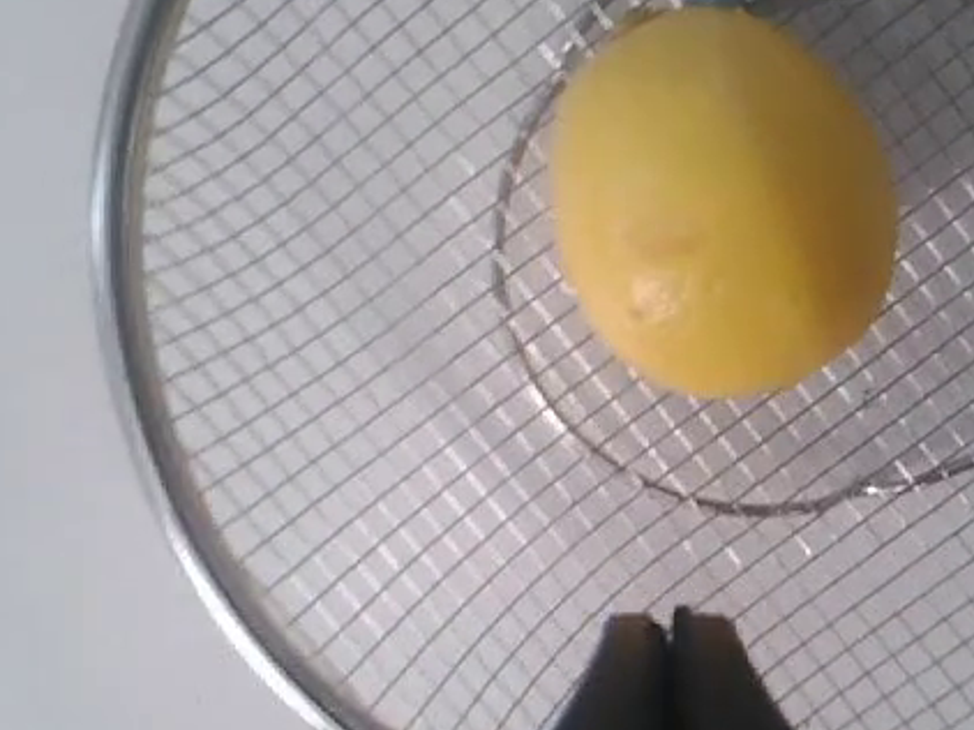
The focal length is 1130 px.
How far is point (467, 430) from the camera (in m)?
0.228
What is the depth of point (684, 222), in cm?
16.4
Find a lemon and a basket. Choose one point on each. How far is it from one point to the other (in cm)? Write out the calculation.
Lemon: pixel (725, 199), depth ≈ 16.3 cm
Basket: pixel (114, 333), depth ≈ 16.2 cm
Difference across the image ≈ 8.9 cm
Depth difference = 16.3 - 16.2 = 0.1 cm
Total distance = √(difference across the image² + depth difference²) = √(8.9² + 0.1²) = 8.9 cm
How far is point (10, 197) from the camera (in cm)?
22.9
